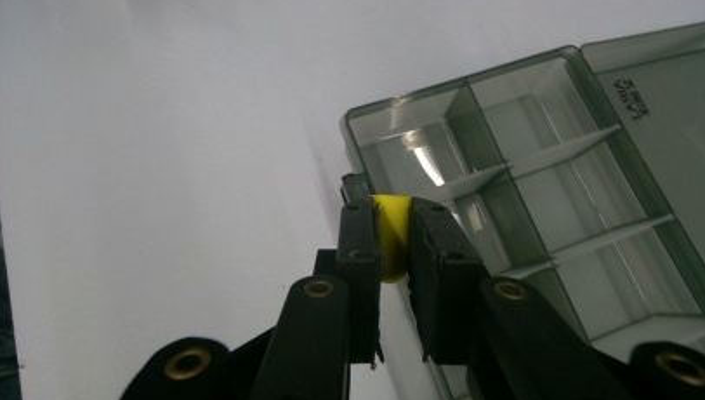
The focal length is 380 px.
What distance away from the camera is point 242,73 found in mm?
231

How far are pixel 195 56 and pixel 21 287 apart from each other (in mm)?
158

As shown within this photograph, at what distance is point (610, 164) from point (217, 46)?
24.8 cm

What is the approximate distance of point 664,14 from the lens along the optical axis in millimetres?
252

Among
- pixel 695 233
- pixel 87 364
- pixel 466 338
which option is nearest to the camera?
pixel 466 338

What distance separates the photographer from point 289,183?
0.213 m

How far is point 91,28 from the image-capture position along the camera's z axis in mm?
236

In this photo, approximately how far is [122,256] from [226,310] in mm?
64

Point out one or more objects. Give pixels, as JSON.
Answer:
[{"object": "smoky clear compartment box", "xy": [542, 192]}]

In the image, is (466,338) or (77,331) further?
(77,331)

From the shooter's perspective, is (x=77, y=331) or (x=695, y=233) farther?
(x=695, y=233)

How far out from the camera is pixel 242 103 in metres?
0.225

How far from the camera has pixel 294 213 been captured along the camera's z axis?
0.209 metres

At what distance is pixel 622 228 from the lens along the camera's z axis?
0.612ft

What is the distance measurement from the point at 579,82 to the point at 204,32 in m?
0.222

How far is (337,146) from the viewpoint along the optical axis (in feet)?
0.721

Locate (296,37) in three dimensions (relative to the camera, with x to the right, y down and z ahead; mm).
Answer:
(-36, -103, 239)

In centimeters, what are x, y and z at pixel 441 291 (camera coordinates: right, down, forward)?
(1.6, 1.6, 6.8)
